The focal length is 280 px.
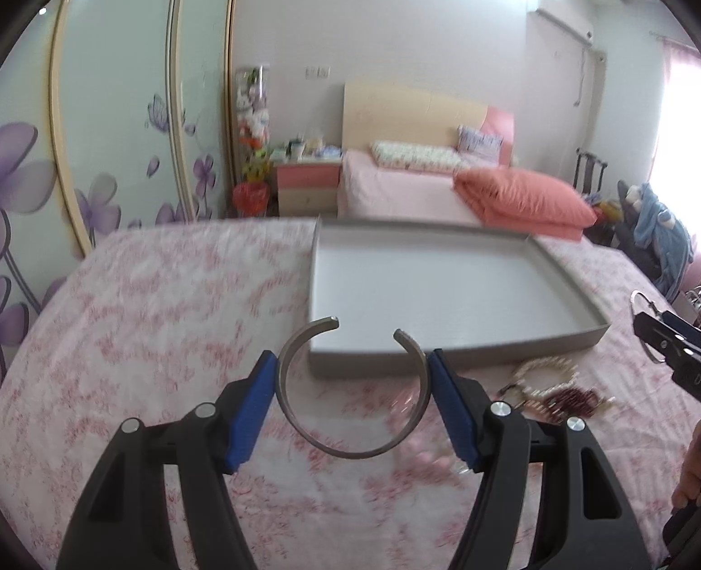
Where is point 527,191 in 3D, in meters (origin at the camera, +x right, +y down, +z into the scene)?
(0.825, -0.441, 1.061)

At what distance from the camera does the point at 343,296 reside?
0.281 meters

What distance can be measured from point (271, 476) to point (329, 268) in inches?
8.92

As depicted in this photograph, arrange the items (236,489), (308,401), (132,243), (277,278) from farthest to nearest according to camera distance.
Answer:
(132,243), (277,278), (308,401), (236,489)

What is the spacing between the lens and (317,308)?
0.869ft

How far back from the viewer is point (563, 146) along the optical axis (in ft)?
6.649

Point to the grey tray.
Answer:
(454, 355)

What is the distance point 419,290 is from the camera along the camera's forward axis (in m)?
0.294

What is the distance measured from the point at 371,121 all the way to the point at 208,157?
1.212m

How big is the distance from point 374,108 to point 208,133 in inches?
47.93

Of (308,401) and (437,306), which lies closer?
(308,401)

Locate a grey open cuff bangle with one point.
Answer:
(349, 445)

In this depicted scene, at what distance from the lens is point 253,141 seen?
1.760 meters

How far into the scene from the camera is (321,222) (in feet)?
1.143

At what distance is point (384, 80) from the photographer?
67.56 inches

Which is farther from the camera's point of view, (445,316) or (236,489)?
(445,316)

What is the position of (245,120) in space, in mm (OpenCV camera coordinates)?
(-753, -1179, 1645)

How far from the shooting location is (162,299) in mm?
261

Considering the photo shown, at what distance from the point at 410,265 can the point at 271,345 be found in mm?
189
